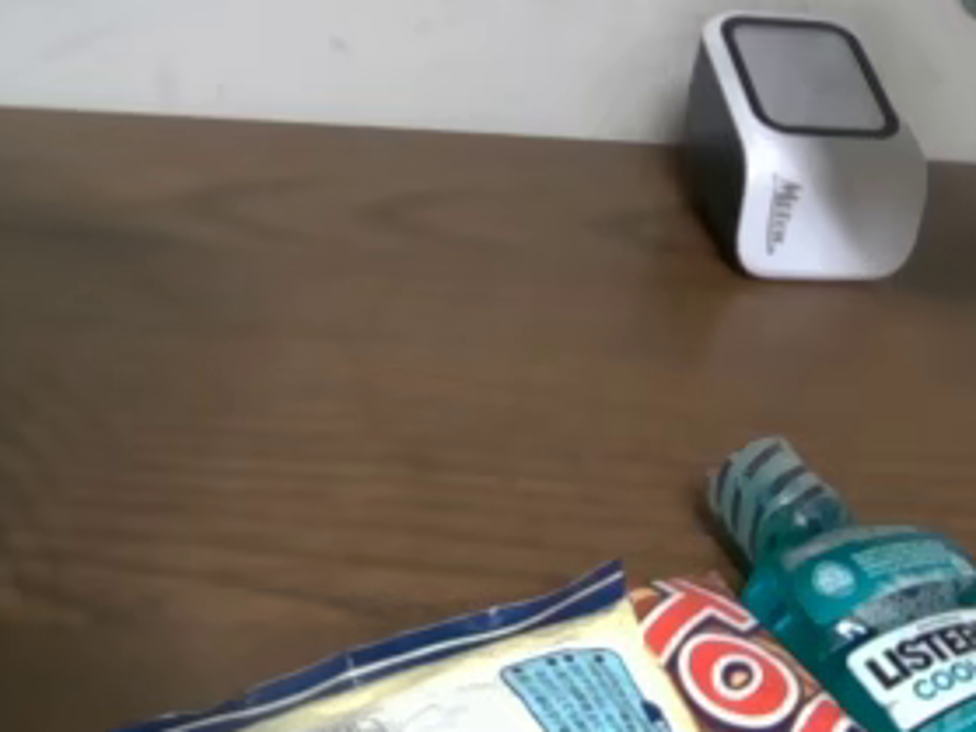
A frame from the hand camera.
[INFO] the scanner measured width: 0.113 meters
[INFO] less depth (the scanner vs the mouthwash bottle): The mouthwash bottle
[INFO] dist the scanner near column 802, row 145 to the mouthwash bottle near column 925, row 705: 0.272 meters
